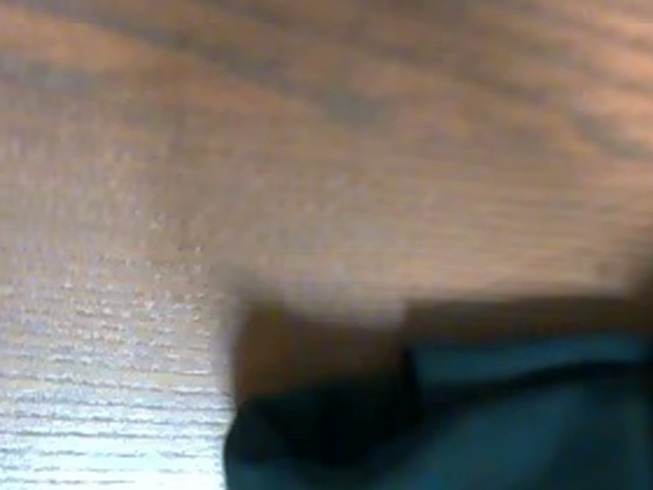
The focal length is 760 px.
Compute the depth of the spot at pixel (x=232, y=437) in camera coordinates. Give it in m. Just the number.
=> 0.198
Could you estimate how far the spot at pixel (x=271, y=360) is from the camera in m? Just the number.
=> 0.220
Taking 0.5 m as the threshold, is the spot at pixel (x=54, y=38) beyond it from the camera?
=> No.
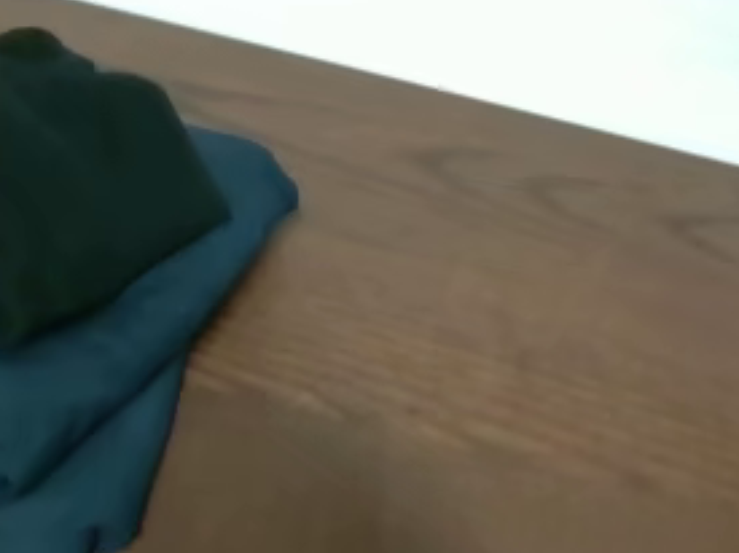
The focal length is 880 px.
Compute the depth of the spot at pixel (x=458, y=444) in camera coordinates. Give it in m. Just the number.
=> 0.481
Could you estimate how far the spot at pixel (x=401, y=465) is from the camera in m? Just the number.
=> 0.466
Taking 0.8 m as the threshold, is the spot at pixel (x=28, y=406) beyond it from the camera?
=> No.
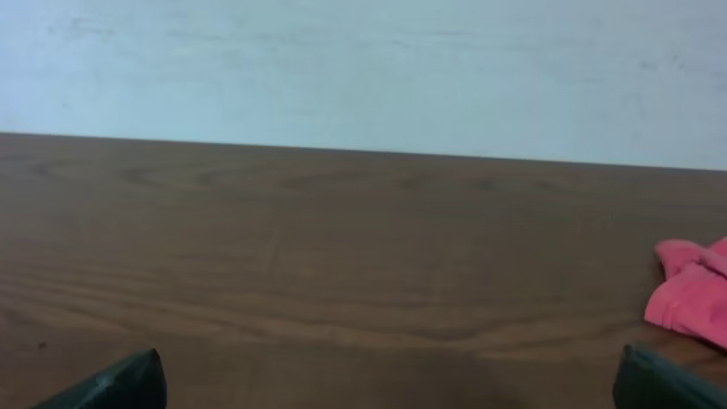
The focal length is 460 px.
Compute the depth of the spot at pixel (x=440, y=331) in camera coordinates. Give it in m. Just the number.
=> 0.332
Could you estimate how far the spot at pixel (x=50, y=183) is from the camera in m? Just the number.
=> 0.526
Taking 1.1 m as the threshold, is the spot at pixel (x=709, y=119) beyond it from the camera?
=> No.
